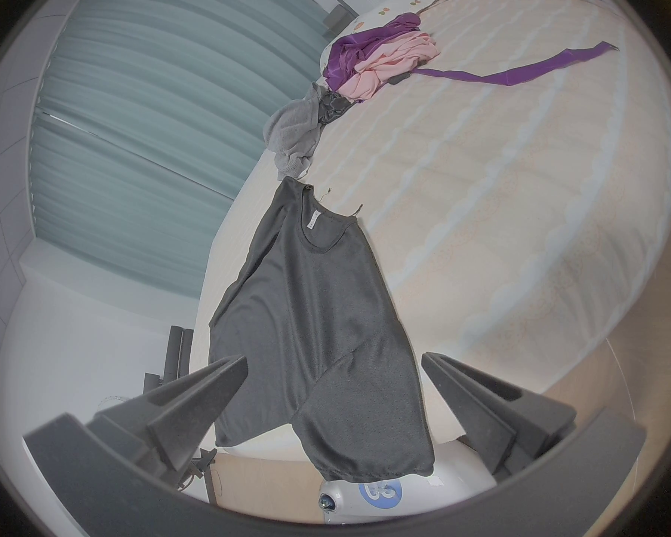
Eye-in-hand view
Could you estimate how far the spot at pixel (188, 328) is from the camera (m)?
Approx. 2.032 metres
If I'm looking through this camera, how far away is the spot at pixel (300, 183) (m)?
Approx. 0.372 metres
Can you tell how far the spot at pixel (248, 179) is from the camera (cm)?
Approx. 111.4 centimetres
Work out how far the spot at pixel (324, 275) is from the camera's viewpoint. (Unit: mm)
Approx. 248 millimetres
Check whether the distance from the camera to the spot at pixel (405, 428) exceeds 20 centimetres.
No
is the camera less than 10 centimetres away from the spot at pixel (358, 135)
No
